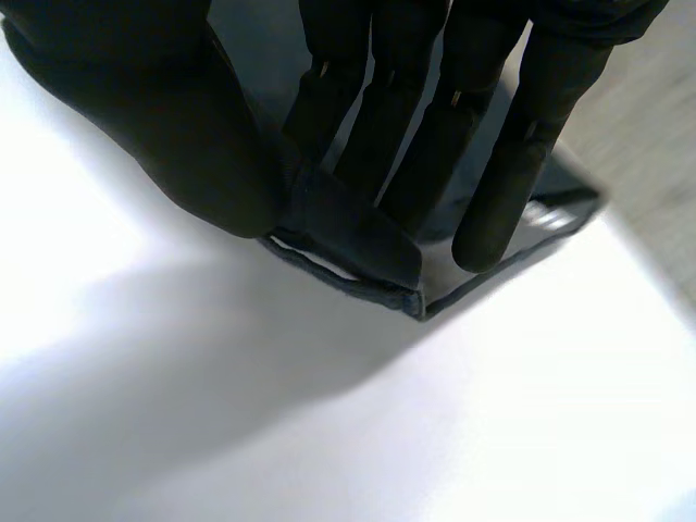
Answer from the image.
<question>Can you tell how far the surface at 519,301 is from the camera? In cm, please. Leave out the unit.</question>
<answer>30.6</answer>
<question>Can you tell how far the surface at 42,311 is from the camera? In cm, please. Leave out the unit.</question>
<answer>14.7</answer>
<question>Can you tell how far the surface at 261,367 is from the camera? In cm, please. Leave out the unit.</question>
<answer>17.3</answer>
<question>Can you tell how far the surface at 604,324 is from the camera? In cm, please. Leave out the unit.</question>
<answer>36.5</answer>
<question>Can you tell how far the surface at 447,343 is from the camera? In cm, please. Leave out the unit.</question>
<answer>23.9</answer>
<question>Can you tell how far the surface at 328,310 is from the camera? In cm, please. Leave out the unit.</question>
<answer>20.6</answer>
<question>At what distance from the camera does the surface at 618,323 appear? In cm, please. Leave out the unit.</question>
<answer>38.4</answer>
